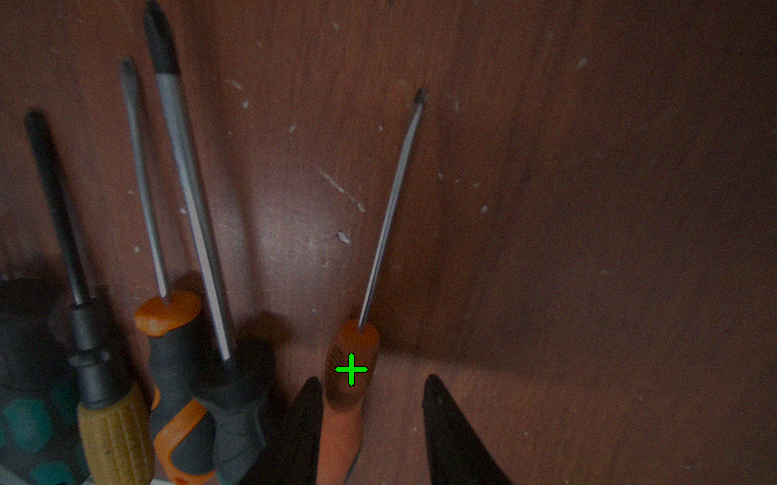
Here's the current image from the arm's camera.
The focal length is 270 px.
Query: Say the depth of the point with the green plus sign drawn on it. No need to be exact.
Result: 91 millimeters, roughly.
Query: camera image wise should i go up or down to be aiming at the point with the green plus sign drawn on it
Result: Up in the wrist-cam view.
